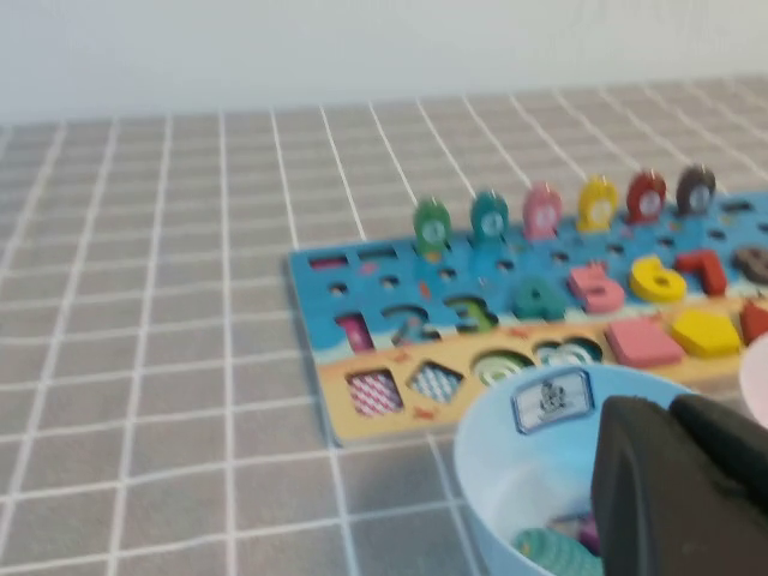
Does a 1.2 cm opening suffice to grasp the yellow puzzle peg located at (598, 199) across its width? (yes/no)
No

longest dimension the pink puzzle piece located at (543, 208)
Maybe 3.8 cm.

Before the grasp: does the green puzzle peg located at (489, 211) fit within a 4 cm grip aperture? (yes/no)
Yes

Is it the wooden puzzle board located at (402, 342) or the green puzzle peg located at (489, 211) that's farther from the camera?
It would be the green puzzle peg.

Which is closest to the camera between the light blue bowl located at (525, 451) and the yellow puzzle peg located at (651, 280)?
The light blue bowl is the nearer one.

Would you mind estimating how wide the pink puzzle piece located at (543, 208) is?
Looks like 2.5 cm.

